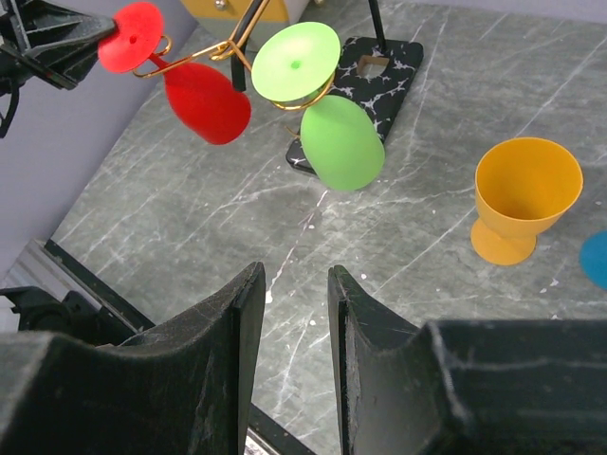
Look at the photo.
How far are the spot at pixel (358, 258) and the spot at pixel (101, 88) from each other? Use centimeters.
64.5 centimeters
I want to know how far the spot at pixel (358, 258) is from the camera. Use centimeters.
52.4 centimeters
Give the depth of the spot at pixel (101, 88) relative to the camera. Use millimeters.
763 millimeters
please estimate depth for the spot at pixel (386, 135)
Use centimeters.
56.7 centimeters
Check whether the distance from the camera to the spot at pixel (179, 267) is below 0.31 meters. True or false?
false
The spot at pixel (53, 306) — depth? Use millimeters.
523 millimeters
